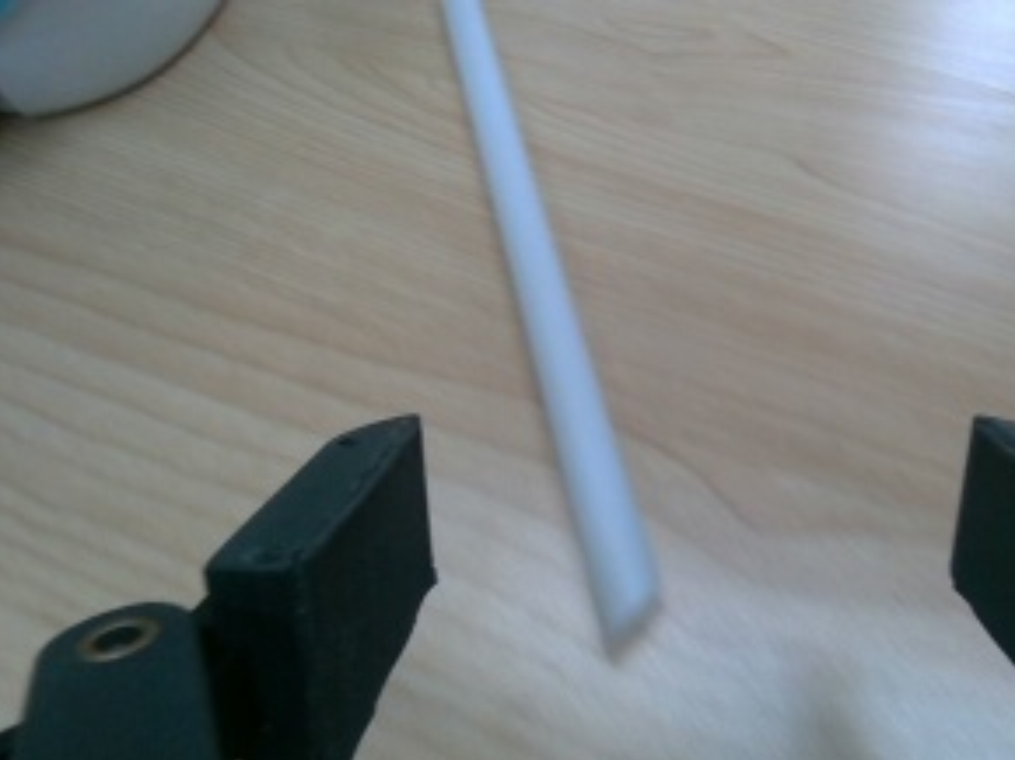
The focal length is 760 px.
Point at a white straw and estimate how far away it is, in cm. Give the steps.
Pixel: (558, 351)
Opposite edges: (522, 330), (576, 316)
Size in pixels = √((576 − 522)² + (330 − 316)²) = 56 px
Real size ≈ 1.3 cm
Depth = focal length × real size ÷ size in pixels = 760 × 1.3 ÷ 56 = 17.6 cm
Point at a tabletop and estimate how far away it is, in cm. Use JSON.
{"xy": [971, 211], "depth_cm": 19.9}
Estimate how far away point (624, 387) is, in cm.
17.2
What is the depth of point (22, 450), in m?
0.17
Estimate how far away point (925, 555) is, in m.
0.15
